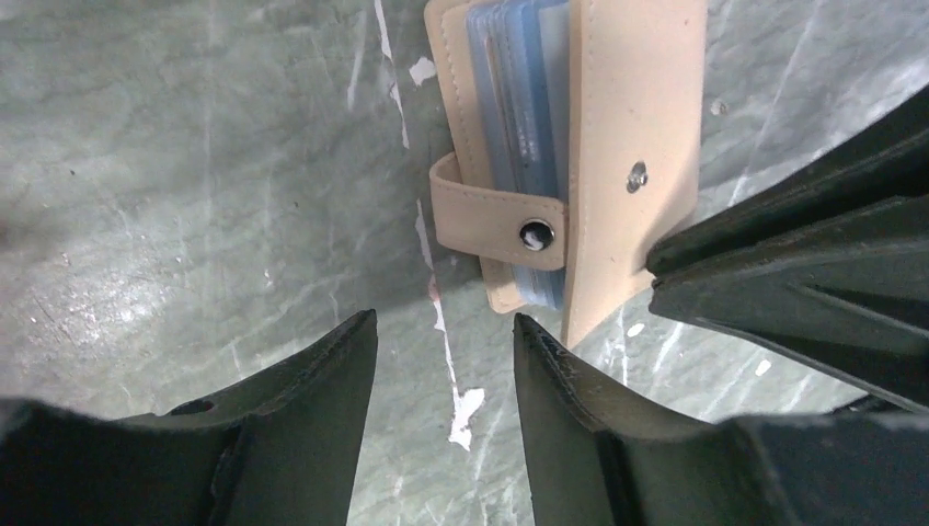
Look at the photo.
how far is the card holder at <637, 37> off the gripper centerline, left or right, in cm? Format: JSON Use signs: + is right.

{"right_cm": 4.6}

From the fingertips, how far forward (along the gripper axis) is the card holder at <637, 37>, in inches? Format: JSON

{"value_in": 1.1}

